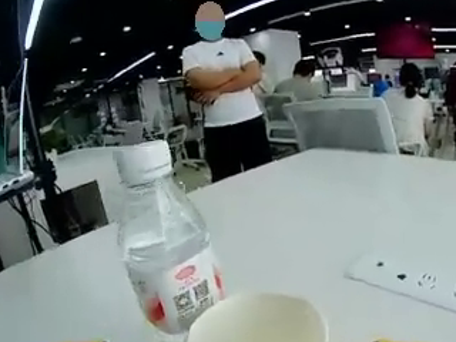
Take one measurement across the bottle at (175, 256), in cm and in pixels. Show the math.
Real size ≈ 5.5 cm
Edges: (129, 272), (210, 245)
Size in pixels = √((210 − 129)² + (272 − 245)²) = 85 px
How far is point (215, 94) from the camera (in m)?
1.584
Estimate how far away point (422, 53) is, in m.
2.280
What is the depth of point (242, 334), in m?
0.161
